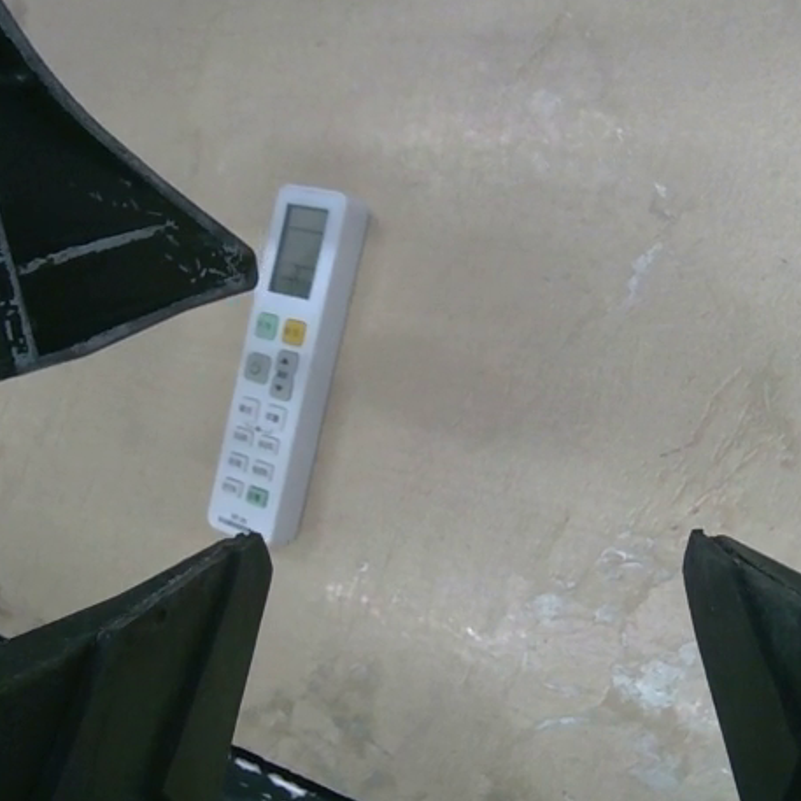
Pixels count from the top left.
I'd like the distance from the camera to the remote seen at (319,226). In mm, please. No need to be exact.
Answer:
309 millimeters.
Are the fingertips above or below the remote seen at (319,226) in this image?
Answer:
Below.
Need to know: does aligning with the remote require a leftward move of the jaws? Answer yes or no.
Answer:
Yes.
